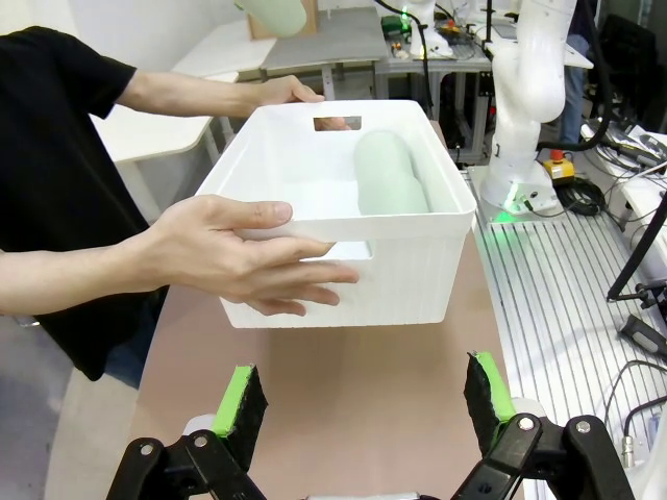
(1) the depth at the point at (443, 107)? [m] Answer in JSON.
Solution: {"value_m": 2.210}
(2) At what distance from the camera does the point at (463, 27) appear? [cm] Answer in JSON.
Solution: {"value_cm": 202.3}
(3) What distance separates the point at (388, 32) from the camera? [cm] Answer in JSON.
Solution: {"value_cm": 210.7}
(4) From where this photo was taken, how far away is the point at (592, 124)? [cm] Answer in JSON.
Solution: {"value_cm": 101.1}
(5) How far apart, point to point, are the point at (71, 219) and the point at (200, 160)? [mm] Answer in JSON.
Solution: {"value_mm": 2395}
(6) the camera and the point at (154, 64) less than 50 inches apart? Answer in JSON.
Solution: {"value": false}
